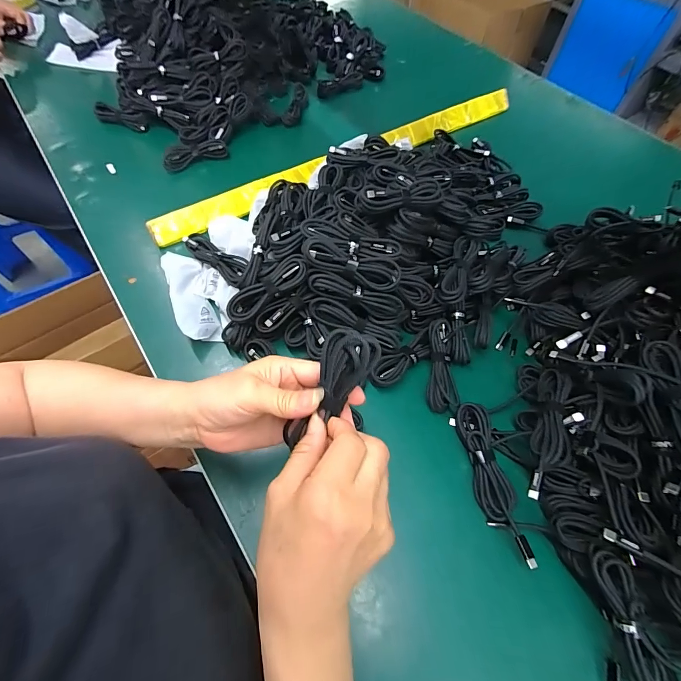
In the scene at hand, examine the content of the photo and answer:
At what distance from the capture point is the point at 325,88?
0.767 m

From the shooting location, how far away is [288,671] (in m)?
0.192

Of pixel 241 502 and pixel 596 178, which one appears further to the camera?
pixel 596 178

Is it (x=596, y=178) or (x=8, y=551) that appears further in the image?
(x=596, y=178)

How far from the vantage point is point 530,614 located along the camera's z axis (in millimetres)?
355

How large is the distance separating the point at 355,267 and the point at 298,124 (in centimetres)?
48.2

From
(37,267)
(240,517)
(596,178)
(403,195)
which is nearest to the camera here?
(240,517)

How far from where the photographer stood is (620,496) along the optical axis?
0.322 m

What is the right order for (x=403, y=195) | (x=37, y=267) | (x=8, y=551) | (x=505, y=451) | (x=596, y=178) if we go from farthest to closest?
(x=37, y=267) > (x=596, y=178) > (x=403, y=195) > (x=505, y=451) > (x=8, y=551)

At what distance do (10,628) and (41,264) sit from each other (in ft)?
5.927

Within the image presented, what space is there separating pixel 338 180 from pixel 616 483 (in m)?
0.485

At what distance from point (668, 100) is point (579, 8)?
2.198 ft

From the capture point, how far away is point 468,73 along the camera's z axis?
32.13 inches

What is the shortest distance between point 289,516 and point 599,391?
329mm

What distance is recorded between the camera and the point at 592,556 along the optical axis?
0.984 ft

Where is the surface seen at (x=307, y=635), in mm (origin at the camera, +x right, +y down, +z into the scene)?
(-18, 161, 192)

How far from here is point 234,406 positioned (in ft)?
0.825

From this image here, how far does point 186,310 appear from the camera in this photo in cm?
43.8

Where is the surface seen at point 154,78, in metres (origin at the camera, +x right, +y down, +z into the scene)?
(-0.350, -0.494, 0.665)

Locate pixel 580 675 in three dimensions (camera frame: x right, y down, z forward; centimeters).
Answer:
(21.5, 30.0, 31.5)

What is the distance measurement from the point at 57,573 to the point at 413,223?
0.432 meters

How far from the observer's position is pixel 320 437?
0.785ft

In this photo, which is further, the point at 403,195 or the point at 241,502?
the point at 403,195
